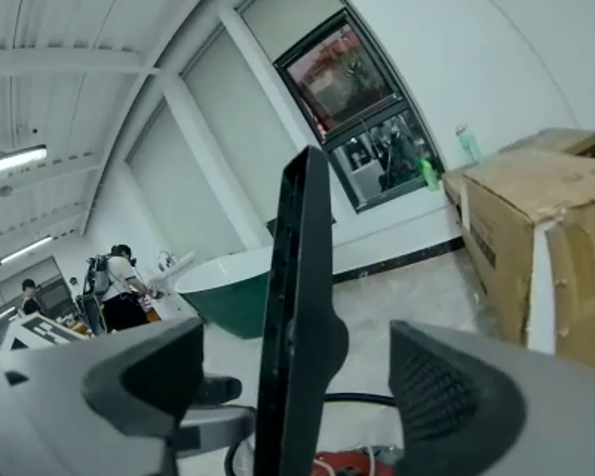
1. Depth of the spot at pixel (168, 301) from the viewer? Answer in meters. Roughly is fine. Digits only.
2.5
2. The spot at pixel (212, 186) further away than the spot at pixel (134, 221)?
No.
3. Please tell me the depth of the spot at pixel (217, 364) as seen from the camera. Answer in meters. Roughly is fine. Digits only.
1.6
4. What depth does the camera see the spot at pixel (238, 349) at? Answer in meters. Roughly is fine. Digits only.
1.7
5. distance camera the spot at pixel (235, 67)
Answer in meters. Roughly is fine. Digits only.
1.6
